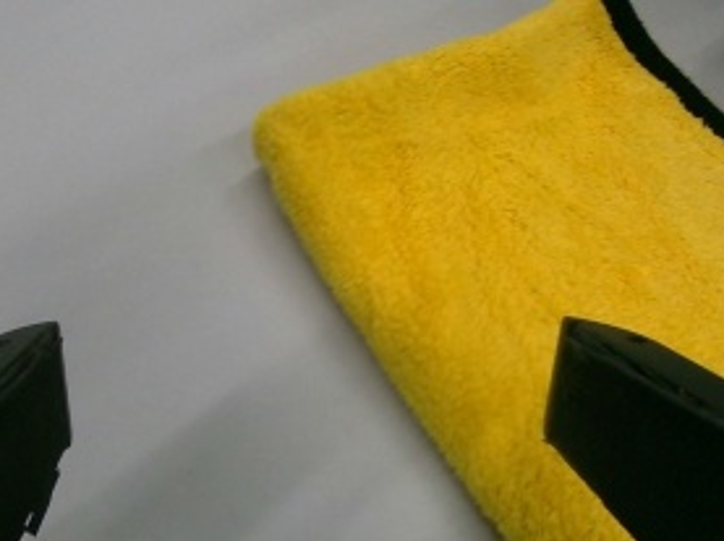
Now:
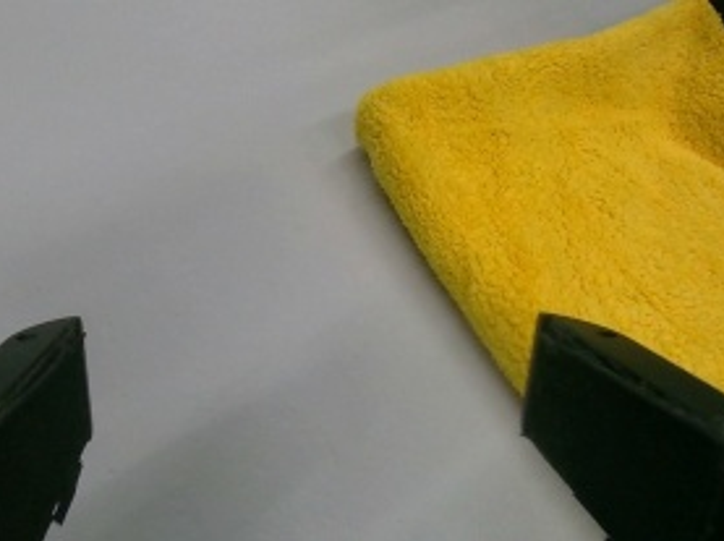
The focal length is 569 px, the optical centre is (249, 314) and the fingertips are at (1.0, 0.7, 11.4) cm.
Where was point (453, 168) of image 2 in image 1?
[356, 189]
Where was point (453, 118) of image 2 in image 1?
[355, 134]
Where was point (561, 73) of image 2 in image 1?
[469, 72]
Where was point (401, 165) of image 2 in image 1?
[300, 191]
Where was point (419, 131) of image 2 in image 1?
[318, 152]
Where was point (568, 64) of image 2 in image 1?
[475, 62]
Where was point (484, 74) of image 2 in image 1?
[386, 82]
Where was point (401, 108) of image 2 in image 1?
[297, 127]
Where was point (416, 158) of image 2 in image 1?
[315, 182]
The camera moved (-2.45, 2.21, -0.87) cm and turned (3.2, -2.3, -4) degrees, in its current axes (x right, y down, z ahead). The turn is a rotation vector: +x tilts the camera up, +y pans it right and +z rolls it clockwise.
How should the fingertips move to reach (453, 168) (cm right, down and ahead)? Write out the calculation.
Same point in image 1: (356, 189)
Lens distortion: small
Corrected for the turn = (356, 189) rotated by (-3.2, 2.3, 4) degrees = (386, 230)
Parallax in x = 386 - 453 = -67 px
Pixels from centre = 386 - 249 = 137 px
Depth = (focal length × move right - pixels from centre × move ahead) / parallax = (569 × (-2.45) - 137 × (-0.87)) / (-67) = (-1394.05 - (-119.19)) / (-67) = -1274.86 / (-67) = 19.0 cm
Right of the camera = (x - centre x) × depth / focal length = (453 - 249) × 19.0 / 569 = 6.8 cm
Down from the camera = (y - centre y) × depth / focal length = (168 - 314) × 19.0 / 569 = -4.9 cm
Offset = (right, down, depth) - fingertips = (6.8, -4.9, 19.0) - (1.0, 0.7, 11.4) = (5.8, -5.6, 7.6) cm
Is that point where the fingertips would close? no
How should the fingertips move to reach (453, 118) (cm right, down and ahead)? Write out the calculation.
Same point in image 1: (355, 134)
Lens distortion: small
Corrected for the turn = (355, 134) rotated by (-3.2, 2.3, 4) degrees = (388, 175)
Parallax in x = 388 - 453 = -65 px
Pixels from centre = 388 - 249 = 139 px
Depth = (focal length × move right - pixels from centre × move ahead) / parallax = (569 × (-2.45) - 139 × (-0.87)) / (-65) = (-1394.05 - (-120.93)) / (-65) = -1273.12 / (-65) = 19.6 cm
Right of the camera = (x - centre x) × depth / focal length = (453 - 249) × 19.6 / 569 = 7.0 cm
Down from the camera = (y - centre y) × depth / focal length = (118 - 314) × 19.6 / 569 = -6.8 cm
Offset = (right, down, depth) - fingertips = (7.0, -6.8, 19.6) - (1.0, 0.7, 11.4) = (6.0, -7.5, 8.2) cm
Is that point where the fingertips would close? no
